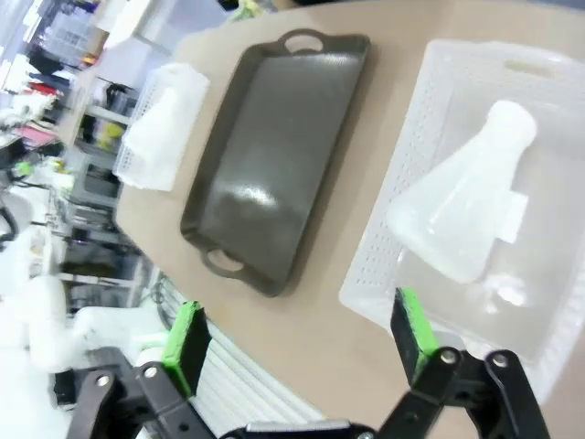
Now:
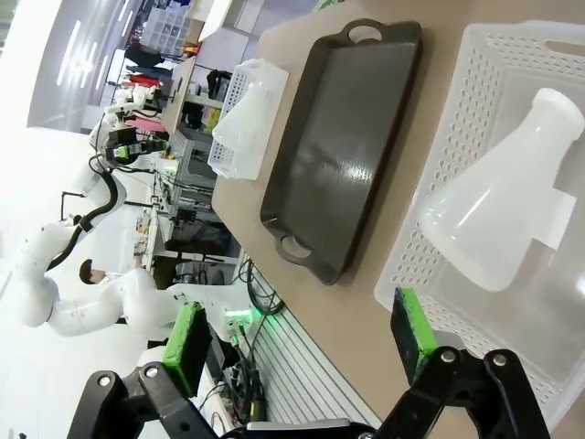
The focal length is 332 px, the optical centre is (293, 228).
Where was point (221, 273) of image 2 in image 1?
[115, 297]
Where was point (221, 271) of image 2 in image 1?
[115, 295]
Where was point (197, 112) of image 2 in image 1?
[90, 126]
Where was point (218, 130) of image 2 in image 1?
[130, 136]
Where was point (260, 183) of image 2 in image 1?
[175, 194]
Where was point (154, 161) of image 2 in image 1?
[49, 176]
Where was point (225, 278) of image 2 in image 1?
[120, 302]
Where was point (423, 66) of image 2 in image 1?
[367, 77]
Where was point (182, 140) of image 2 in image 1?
[79, 154]
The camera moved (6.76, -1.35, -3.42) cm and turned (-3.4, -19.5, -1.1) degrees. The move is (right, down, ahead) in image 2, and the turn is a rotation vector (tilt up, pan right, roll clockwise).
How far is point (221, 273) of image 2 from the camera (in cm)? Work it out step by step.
In image 1: (115, 297)
Lens distortion: too large to triangulate
Depth ≈ 329.8 cm
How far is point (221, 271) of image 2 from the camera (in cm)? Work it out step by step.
In image 1: (115, 295)
Lens distortion: too large to triangulate
Depth ≈ 330.1 cm
